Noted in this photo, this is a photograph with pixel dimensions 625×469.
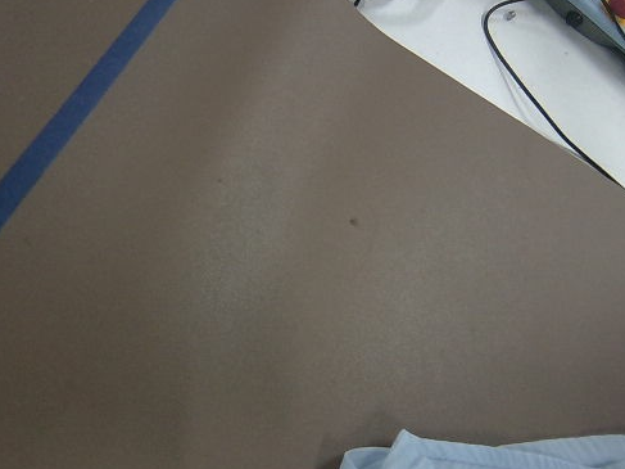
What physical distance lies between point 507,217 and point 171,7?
191 mm

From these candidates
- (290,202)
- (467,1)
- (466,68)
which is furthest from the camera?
(467,1)

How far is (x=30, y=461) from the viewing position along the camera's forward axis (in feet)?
0.584

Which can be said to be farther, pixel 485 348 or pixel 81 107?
pixel 485 348

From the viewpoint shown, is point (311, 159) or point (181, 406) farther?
point (311, 159)

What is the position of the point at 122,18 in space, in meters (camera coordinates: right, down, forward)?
(-0.082, -0.093, 0.256)

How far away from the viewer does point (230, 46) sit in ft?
0.897

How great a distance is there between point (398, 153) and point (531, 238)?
82 millimetres

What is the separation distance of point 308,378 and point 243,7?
0.583 feet

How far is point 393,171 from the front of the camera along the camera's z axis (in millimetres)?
284

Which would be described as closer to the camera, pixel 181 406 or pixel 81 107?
pixel 181 406

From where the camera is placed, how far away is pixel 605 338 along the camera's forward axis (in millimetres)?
296

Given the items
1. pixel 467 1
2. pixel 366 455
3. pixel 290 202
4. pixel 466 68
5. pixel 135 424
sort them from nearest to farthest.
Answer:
pixel 135 424, pixel 366 455, pixel 290 202, pixel 466 68, pixel 467 1

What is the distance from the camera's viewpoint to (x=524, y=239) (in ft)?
0.987

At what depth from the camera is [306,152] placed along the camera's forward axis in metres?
0.267

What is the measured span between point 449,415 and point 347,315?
0.058 m

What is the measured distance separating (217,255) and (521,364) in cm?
14.5

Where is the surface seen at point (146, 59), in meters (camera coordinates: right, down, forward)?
(-0.070, -0.074, 0.252)

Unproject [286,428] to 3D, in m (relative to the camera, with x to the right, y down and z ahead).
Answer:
(-0.009, 0.069, 0.214)

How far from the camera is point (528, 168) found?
32.4cm

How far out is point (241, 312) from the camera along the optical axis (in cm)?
22.5

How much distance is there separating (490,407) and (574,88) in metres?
0.410

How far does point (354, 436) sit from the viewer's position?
22.3cm
